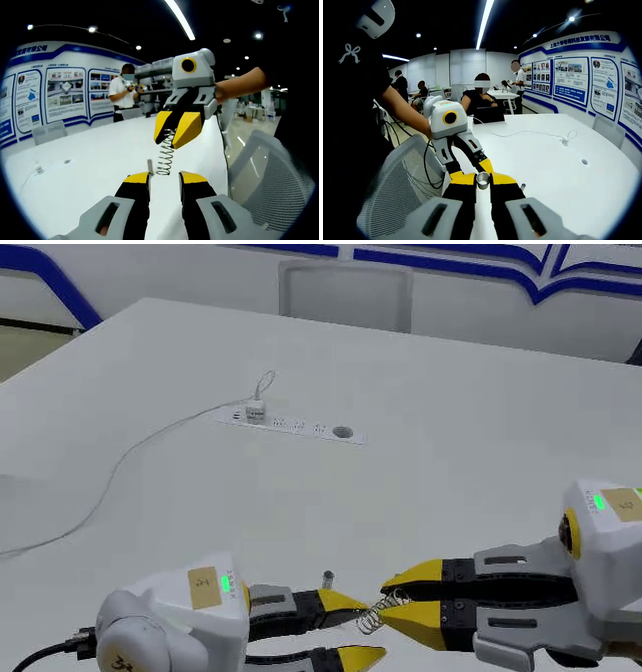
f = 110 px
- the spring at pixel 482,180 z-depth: 0.11 meters
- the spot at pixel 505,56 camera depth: 4.10 meters
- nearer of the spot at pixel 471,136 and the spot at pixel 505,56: the spot at pixel 471,136
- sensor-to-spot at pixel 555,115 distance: 0.92 meters
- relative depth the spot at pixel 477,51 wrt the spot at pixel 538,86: 0.90 meters
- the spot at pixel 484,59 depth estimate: 4.07 meters
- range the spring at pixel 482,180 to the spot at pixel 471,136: 0.11 meters
